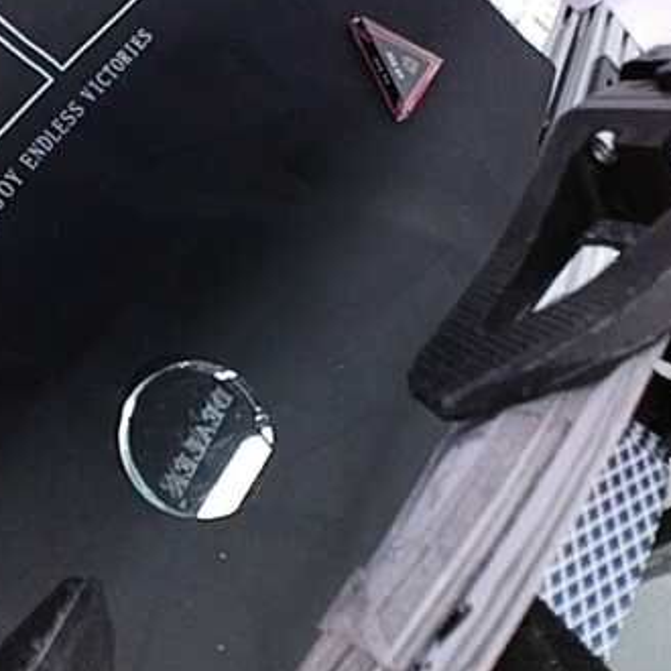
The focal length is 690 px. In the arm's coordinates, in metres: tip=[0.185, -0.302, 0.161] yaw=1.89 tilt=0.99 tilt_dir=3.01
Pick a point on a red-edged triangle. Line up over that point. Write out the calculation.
Red-edged triangle: pixel (405, 68)
Where the gripper would land: (291, 613)
Error right in the image ~ 0.177 m
Error up in the image ~ 0.277 m
Image right, in the arm's axes = (cos(yaw), sin(yaw)) = (cos(1.89), sin(1.89)) = (-0.314, 0.949)
Image up, in the arm's axes = (-sin(yaw), cos(yaw)) = (-0.949, -0.314)
Move = error right * image right + error up * image up = 0.177 * (-0.314, 0.949) + 0.277 * (-0.949, -0.314) = (-0.318, 0.081) m
Target = tip + move = (0.185, -0.302) + (-0.318, 0.081) = (-0.133, -0.221) m
Distance to move = sqrt((-0.318)**2 + 0.081**2) = 0.328 m
Lined up before the move (within 0.02 m)? 0.328 >= 0.02, so no
